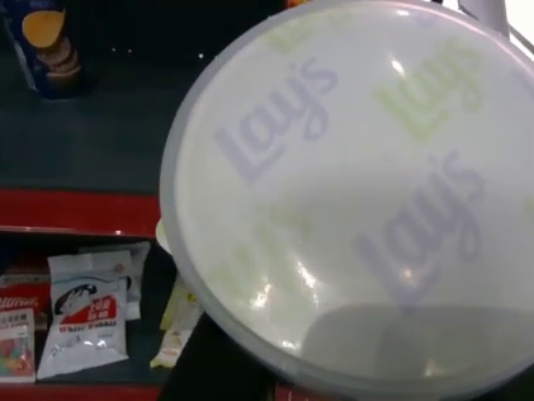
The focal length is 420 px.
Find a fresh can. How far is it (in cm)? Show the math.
Position in the image: (34, 33)
Edges: (16, 54), (69, 37)
Apparent size = sqrt((69 - 16)**2 + (54 - 37)**2) = 56 px
Real size ~ 5.9 cm
Distance = focal length * real size / apparent size = 420 * 5.9 / 56 = 44.2 cm
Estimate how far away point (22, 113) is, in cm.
45.8
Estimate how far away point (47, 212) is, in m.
0.361
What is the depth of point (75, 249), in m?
0.793
